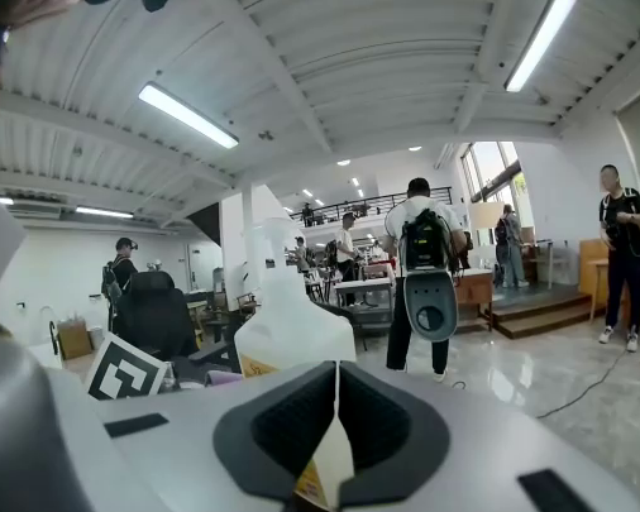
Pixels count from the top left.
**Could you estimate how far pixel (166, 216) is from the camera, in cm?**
410.1 cm from the camera.

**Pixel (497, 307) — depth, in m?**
1.845 m.

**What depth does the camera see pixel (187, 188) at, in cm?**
The depth is 346.4 cm.

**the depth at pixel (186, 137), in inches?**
Depth: 83.1 in.

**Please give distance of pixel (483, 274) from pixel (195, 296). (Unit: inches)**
I get 173.7 in.

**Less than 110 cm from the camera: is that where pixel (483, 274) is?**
no

